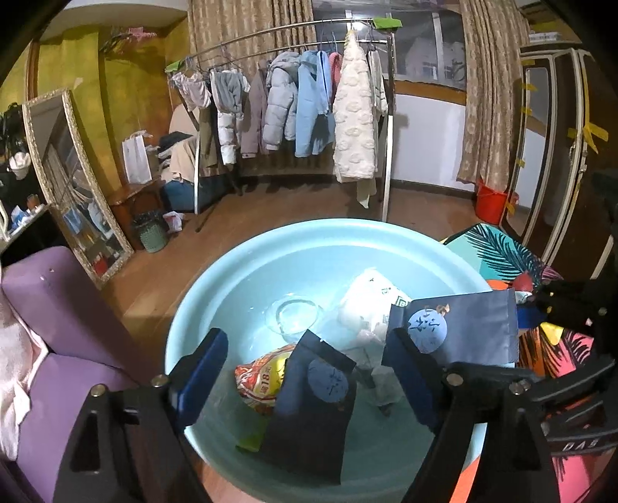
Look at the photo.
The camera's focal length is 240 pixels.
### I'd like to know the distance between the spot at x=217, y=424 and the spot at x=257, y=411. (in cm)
4.7 cm

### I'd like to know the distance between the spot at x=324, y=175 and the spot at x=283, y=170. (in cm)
40.1 cm

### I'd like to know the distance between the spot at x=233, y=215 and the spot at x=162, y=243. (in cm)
59.8 cm

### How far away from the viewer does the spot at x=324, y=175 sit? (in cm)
215.0 cm

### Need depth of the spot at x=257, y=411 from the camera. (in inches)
6.4 in

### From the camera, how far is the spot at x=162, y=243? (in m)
1.477 m

